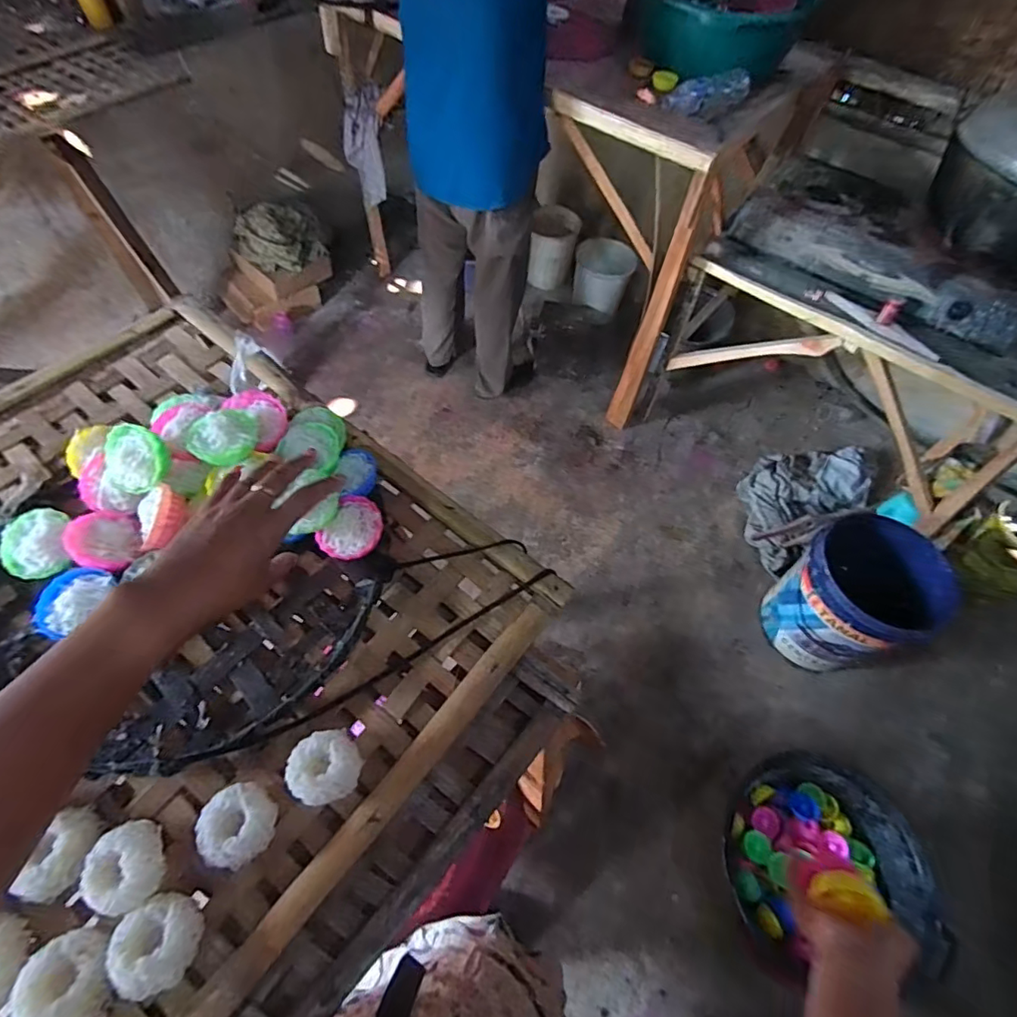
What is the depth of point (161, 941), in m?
0.34
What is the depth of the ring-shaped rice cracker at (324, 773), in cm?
41.1
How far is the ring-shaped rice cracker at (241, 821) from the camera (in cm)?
39.1
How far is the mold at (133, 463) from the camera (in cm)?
48.6
